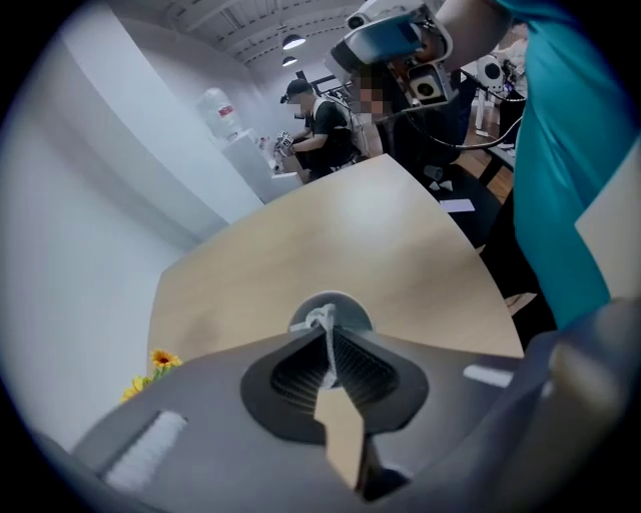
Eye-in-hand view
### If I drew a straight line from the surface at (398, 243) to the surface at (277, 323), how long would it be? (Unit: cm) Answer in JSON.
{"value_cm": 22.0}

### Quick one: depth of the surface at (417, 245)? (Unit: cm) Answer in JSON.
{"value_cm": 19.8}

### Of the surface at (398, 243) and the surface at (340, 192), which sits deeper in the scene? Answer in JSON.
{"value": "surface at (340, 192)"}

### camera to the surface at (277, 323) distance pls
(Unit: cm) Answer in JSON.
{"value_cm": 22.0}

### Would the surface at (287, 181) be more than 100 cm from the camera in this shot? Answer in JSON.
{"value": true}

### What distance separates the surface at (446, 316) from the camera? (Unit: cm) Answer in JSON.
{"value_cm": 14.5}

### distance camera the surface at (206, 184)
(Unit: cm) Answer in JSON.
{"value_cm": 68.9}

